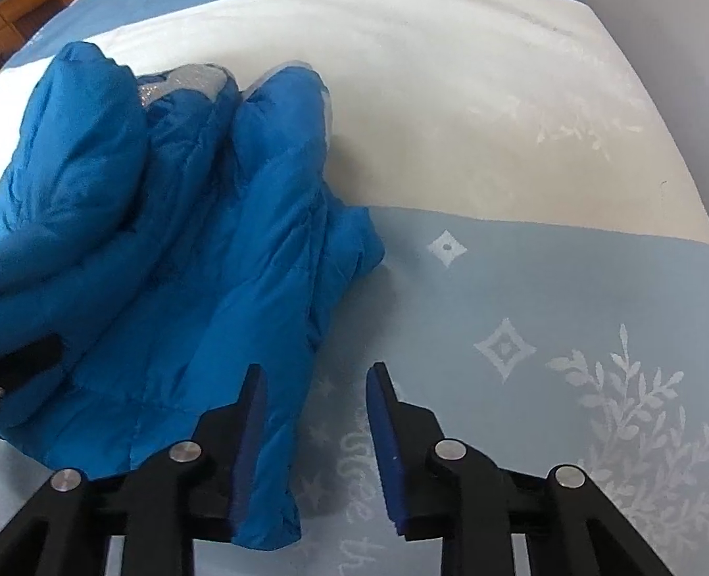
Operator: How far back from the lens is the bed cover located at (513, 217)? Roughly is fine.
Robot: about 23 centimeters
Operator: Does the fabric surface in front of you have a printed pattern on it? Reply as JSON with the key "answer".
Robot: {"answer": "yes"}
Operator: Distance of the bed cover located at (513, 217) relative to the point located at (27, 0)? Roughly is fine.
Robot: about 289 centimeters
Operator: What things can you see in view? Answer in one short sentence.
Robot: I can see a blue quilted garment, a patterned grey-blue and cream fabric cover, and my black gripper.
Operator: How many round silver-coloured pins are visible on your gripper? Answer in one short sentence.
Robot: There are four round silver-coloured pins visible.
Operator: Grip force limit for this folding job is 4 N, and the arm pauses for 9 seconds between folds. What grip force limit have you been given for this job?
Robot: 4 N
